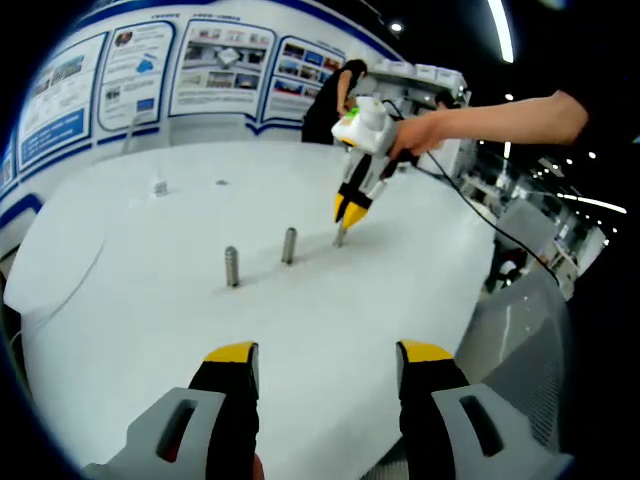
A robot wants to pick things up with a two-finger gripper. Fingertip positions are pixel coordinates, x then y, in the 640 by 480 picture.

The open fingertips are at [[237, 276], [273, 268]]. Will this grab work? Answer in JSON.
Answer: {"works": false, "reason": "finger_hits_object"}

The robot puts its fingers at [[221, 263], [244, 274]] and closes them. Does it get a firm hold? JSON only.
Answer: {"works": true}

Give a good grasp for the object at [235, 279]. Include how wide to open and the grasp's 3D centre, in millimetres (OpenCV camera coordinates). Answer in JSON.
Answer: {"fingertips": [[220, 283], [241, 257]], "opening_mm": 53, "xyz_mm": [-110, 29, 235]}

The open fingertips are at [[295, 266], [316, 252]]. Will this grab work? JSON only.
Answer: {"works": false, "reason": "misses"}

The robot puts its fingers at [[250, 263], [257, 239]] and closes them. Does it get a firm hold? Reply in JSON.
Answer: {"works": false, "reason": "misses"}

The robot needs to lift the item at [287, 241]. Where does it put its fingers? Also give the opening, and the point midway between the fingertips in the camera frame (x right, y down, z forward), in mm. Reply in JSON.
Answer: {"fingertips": [[277, 245], [300, 249]], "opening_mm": 33, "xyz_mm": [-49, 4, 295]}

